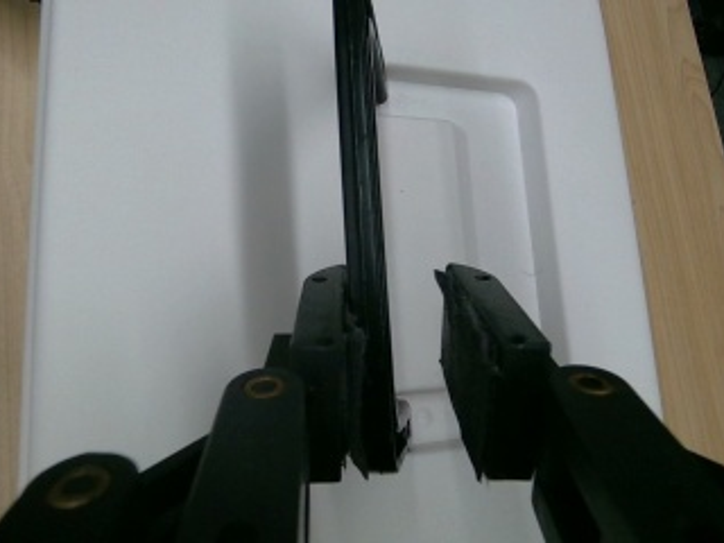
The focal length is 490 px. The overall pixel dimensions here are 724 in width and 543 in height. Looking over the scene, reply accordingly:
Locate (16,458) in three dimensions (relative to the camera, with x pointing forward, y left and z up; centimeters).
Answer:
(22.3, 15.9, -8.6)

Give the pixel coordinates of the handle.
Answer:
(363,170)

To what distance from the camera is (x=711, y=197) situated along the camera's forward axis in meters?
0.374

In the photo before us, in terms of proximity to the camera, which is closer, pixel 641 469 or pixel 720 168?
pixel 641 469

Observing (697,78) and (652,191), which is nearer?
(652,191)

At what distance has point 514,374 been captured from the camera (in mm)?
73

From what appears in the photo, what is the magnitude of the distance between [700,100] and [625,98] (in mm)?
72

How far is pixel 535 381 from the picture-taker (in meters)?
0.074

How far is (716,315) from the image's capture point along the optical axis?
0.356 meters

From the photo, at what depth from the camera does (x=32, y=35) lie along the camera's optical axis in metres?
0.254

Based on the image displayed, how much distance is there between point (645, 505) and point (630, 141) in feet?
1.225

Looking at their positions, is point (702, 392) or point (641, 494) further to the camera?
point (702, 392)

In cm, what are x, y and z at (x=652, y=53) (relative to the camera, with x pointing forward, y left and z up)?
(38.2, -22.6, 17.0)

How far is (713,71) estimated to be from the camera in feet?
4.246

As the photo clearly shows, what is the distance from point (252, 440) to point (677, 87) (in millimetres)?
446

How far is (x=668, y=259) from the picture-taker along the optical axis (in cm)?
35.3

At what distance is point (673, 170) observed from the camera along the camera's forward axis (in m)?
0.368

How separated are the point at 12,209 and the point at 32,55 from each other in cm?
8.4
